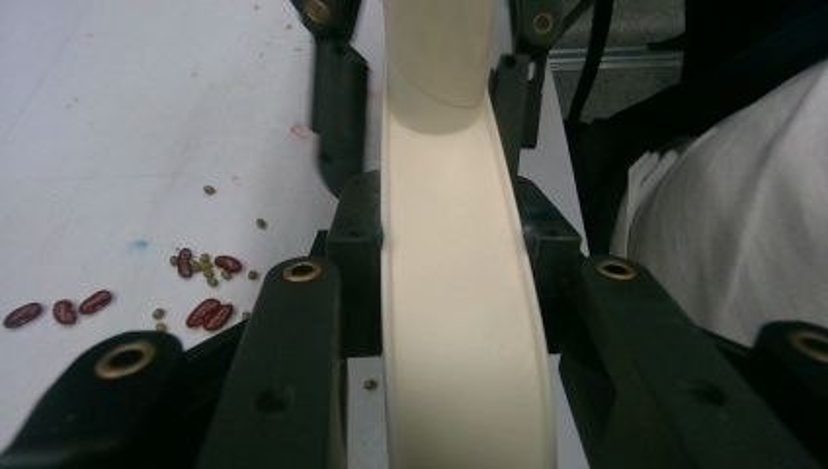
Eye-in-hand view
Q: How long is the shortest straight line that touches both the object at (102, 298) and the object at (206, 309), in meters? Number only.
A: 0.045
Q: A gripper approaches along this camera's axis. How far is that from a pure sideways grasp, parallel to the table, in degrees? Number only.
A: 60
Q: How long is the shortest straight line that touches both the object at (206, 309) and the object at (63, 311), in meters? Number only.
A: 0.057
